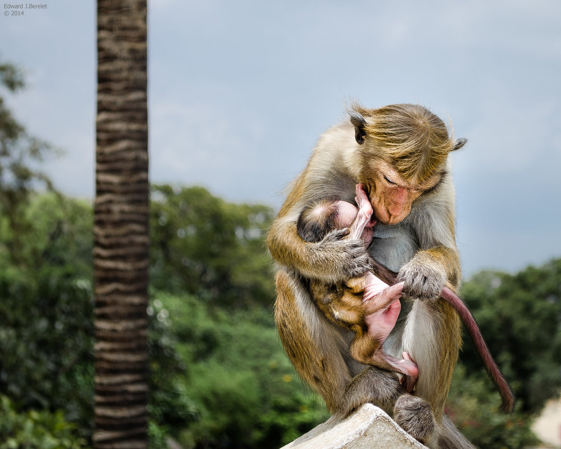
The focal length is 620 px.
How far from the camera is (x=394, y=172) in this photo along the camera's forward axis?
10.4 ft

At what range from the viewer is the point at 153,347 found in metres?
11.6

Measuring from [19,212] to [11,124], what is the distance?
1933 mm

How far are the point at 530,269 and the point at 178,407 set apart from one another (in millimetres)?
9571

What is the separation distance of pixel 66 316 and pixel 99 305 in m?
5.71

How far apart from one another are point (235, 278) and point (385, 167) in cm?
1850

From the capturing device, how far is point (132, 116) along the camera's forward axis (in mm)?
5379

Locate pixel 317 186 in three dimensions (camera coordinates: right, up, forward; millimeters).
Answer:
(216, 221, 3658)

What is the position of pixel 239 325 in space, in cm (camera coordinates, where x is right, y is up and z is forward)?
(-125, -310, 1905)

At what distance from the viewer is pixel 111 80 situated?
5.38 meters

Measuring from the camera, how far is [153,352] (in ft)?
38.2

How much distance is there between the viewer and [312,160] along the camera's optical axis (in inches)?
149

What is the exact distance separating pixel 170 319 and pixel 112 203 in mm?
10205

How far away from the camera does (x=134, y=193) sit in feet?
17.7

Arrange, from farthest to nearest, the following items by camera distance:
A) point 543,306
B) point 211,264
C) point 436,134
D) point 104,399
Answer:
point 211,264, point 543,306, point 104,399, point 436,134

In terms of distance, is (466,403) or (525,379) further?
(525,379)

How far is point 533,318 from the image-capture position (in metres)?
15.8

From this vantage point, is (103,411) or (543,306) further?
(543,306)

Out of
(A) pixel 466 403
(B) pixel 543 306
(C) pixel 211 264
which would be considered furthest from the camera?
(C) pixel 211 264

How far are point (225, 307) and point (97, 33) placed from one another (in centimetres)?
1705

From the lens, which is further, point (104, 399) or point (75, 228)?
point (75, 228)

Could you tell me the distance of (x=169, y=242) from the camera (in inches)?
842

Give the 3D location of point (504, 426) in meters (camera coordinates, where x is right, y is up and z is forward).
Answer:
(4.94, -4.46, 13.68)
